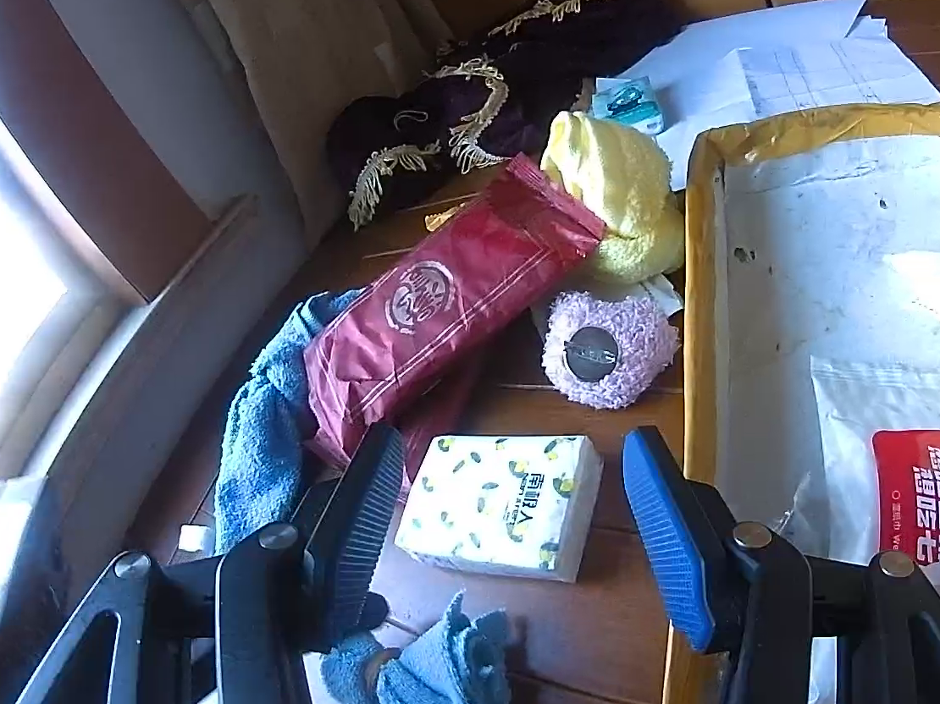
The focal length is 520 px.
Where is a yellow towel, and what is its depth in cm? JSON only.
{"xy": [605, 162], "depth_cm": 20.9}
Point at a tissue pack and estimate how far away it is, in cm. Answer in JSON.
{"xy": [493, 503], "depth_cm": 18.4}
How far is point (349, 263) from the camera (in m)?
0.457
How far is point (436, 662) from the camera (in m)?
0.140
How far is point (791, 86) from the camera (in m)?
0.336
